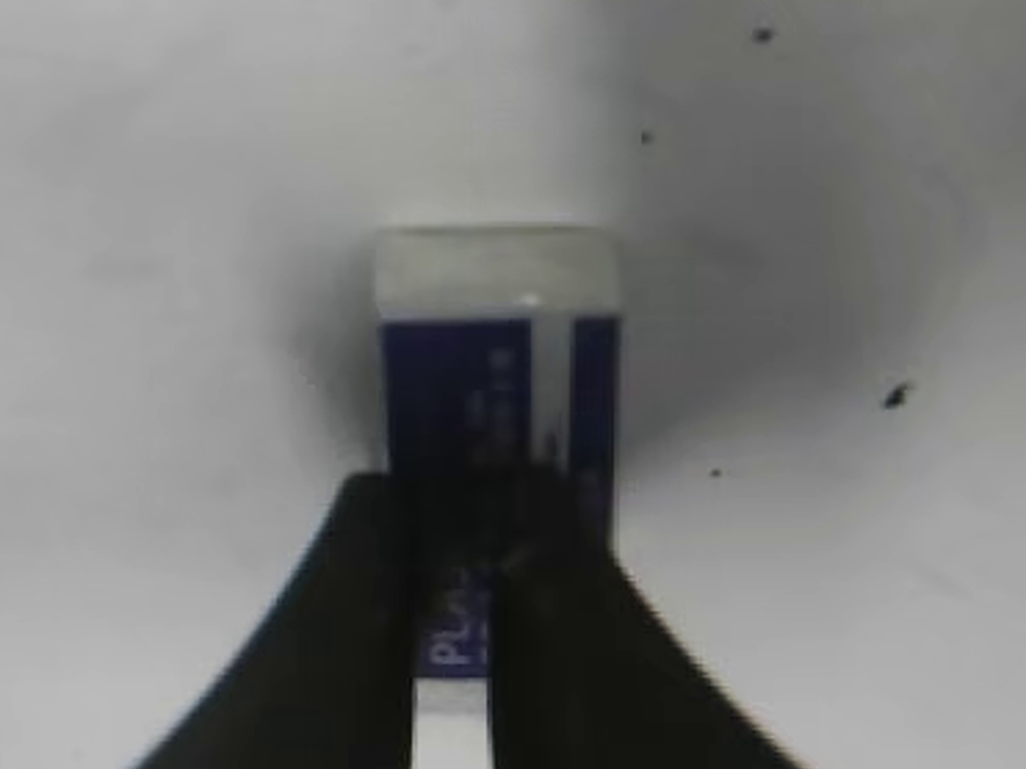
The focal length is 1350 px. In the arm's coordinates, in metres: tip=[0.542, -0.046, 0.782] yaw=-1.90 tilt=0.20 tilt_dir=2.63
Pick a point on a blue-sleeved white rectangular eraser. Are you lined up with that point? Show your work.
Blue-sleeved white rectangular eraser: pixel (499, 374)
Going straight down, the gripper lands at: (457, 577)
Offset right in the picture ≈ 0.003 m
Offset up in the picture ≈ 0.021 m
Picture right, in the arm's axes = (cos(yaw), sin(yaw)) = (cos(-1.90), sin(-1.90)) = (-0.323, -0.946)
Picture up, in the arm's axes = (-sin(yaw), cos(yaw)) = (0.946, -0.323)
Move = offset right × picture right + offset up × picture up = 0.003 × (-0.323, -0.946) + 0.021 × (0.946, -0.323) = (0.019, -0.010) m
Target = tip + move = (0.542, -0.046) + (0.019, -0.010) = (0.561, -0.056) m
Length of the move = √(0.019² + (-0.010)²) = 0.021 m
Lined up (within 0.02 m)? 0.021 ≥ 0.02, so no
